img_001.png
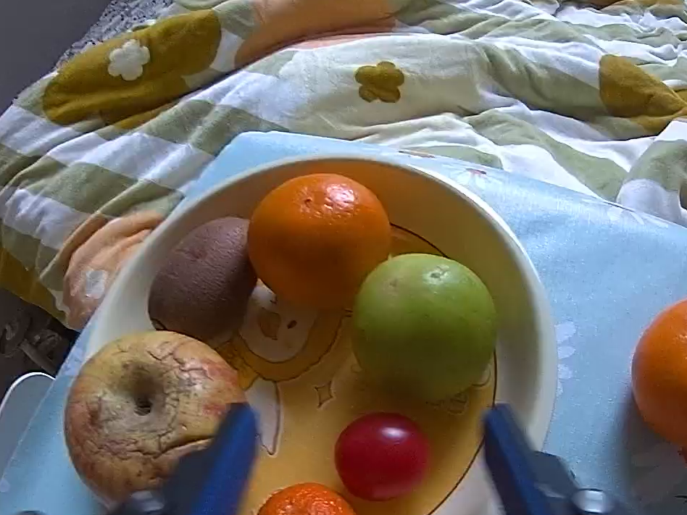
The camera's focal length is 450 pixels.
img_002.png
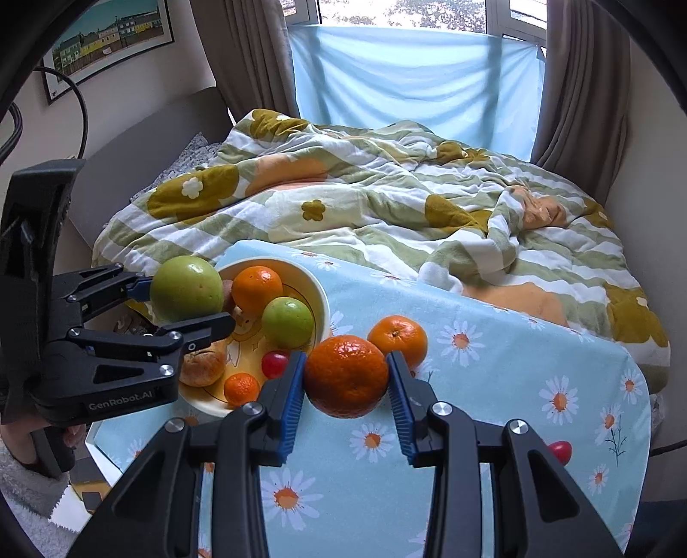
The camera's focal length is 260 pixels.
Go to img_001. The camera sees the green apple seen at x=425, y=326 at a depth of 0.139 m.
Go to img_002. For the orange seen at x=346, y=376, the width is 0.035 m.
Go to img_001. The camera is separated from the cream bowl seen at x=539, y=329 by 0.146 m.
